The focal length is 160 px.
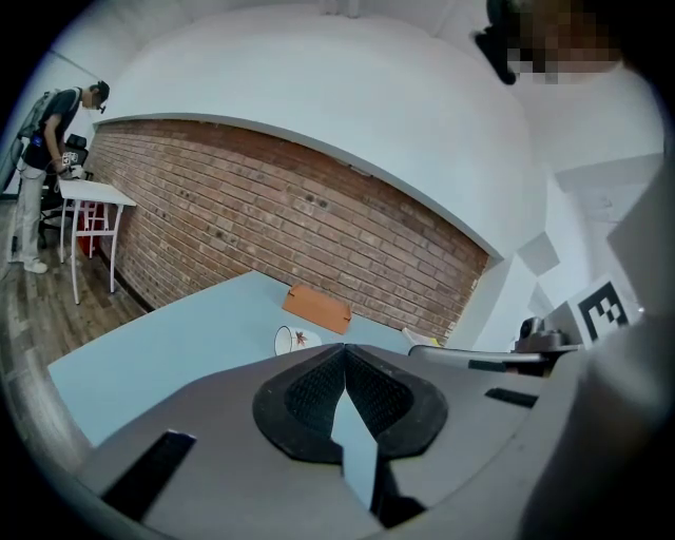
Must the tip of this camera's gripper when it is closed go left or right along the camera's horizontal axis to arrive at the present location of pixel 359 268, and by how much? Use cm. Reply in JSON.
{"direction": "right", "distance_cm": 8.7}

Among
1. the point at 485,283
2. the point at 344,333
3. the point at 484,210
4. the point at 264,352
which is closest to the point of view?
the point at 264,352

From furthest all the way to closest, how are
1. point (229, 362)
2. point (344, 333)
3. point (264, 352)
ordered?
point (344, 333), point (264, 352), point (229, 362)

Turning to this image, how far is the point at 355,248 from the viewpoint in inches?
30.14

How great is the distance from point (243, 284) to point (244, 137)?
79.1cm

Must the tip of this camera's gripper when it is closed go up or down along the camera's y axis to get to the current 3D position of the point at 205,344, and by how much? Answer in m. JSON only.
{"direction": "down", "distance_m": 0.103}

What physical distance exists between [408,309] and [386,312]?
0.131 meters

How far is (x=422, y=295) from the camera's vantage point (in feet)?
2.694

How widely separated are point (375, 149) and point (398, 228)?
1.259 ft

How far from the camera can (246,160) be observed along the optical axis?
0.669m

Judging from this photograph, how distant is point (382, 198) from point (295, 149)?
0.504m

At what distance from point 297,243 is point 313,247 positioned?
0.079 m

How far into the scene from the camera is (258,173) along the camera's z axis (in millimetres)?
685

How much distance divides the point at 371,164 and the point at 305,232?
1.399 ft

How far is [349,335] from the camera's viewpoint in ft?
1.864

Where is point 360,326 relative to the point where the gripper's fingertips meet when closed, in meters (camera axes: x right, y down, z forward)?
(0.082, 0.210, 0.574)

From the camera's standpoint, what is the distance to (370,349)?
3.92 inches

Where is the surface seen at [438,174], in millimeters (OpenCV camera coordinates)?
(448, -426, 599)

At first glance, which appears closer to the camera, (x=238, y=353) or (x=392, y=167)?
(x=238, y=353)

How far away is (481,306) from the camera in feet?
2.452

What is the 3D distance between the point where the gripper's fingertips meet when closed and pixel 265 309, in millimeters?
457

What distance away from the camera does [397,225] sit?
761 millimetres

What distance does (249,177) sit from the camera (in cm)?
68.5

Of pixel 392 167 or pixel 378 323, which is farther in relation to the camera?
pixel 378 323

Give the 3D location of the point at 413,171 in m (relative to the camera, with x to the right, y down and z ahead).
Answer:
(0.321, -0.419, 0.595)

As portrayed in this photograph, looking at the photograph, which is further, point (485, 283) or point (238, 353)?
point (485, 283)

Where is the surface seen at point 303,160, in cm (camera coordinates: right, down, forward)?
(-18.1, -52.7, 68.9)
